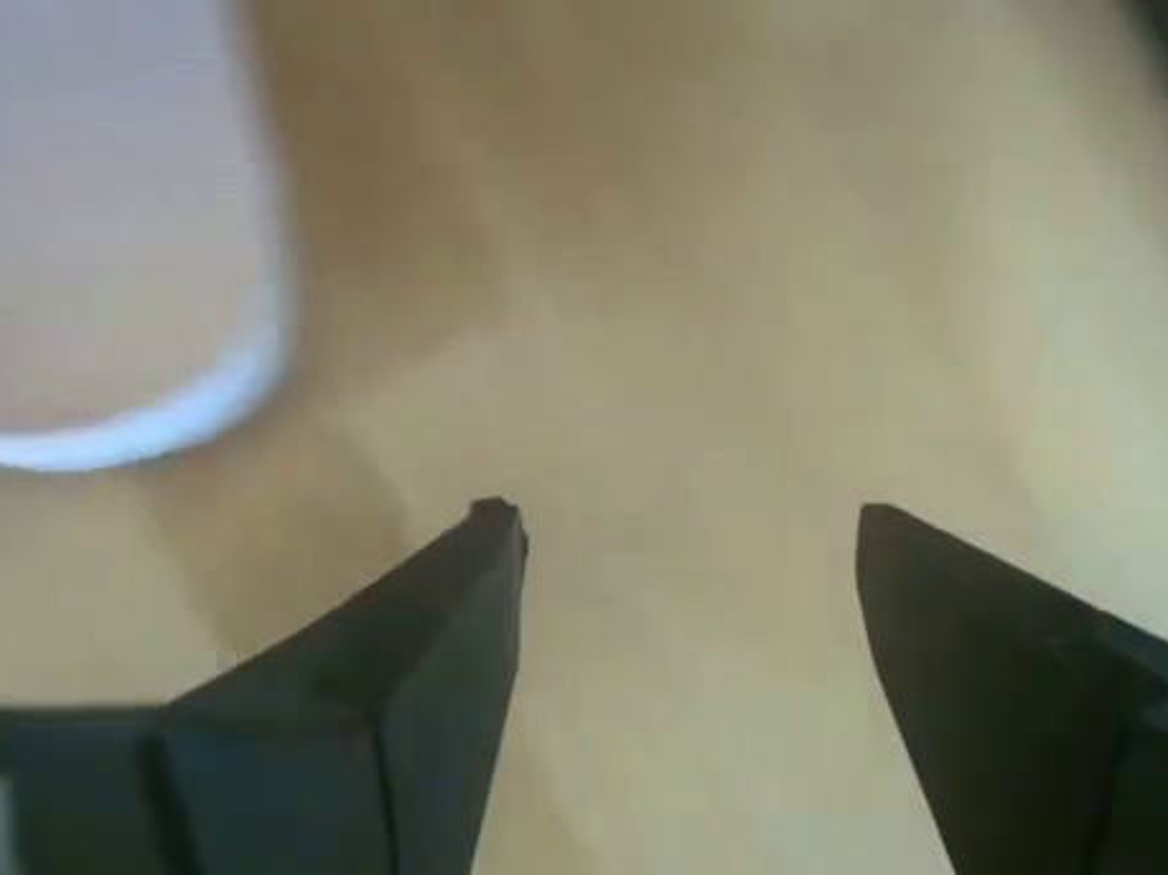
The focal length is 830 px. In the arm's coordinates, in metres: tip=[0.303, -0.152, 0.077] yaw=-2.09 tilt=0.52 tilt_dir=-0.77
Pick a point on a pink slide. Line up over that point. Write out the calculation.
Pink slide: at (52, 214)
Going straight down, the gripper lands at: (607, 548)
Gap right in the image: about -0.124 m
Gap up in the image: about 0.071 m
Image right, in the arm's axes = (cos(yaw), sin(yaw)) = (cos(-2.09), sin(-2.09)) = (-0.496, -0.868)
Image up, in the arm's axes = (-sin(yaw), cos(yaw)) = (0.868, -0.496)
Move = gap right * image right + gap up * image up = -0.124 * (-0.496, -0.868) + 0.071 * (0.868, -0.496) = (0.123, 0.072) m
Target = tip + move = (0.303, -0.152) + (0.123, 0.072) = (0.426, -0.080) m
Length of the move = sqrt(0.123^2 + 0.072^2) = 0.143 m
Lined up before moving (within 0.02 m)? 0.143 >= 0.02, so no
